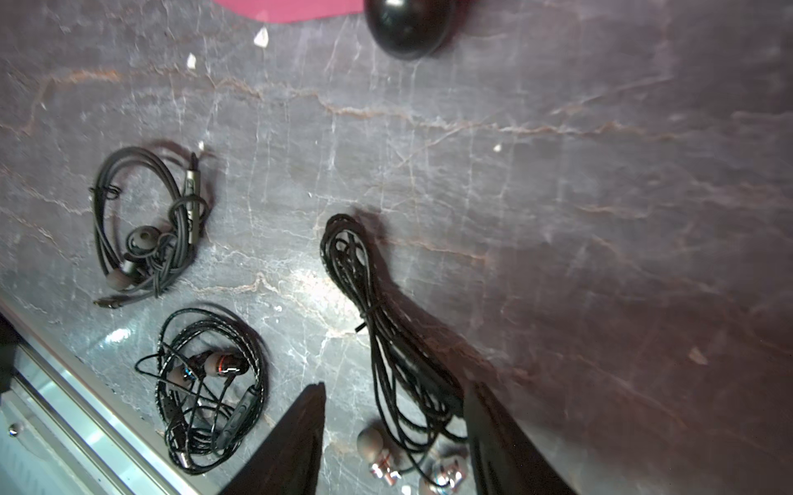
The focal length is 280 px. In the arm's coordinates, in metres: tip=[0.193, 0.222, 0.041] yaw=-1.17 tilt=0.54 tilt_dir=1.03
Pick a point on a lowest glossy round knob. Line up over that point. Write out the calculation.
Lowest glossy round knob: at (409, 24)
Going straight down, the gripper lands at: (406, 375)
Offset right in the picture: about 0.005 m
Offset up in the picture: about 0.114 m
Picture right, in the arm's axes = (cos(yaw), sin(yaw)) = (cos(-1.17), sin(-1.17)) = (0.390, -0.921)
Picture up, in the arm's axes = (-sin(yaw), cos(yaw)) = (0.921, 0.390)
Move = offset right * picture right + offset up * picture up = 0.005 * (0.390, -0.921) + 0.114 * (0.921, 0.390) = (0.107, 0.040) m
Goal = tip + move = (0.193, 0.222) + (0.107, 0.040) = (0.300, 0.262) m
Distance to move = sqrt(0.107^2 + 0.040^2) = 0.114 m
Lined up before moving (within 0.02 m)? 0.114 >= 0.02, so no
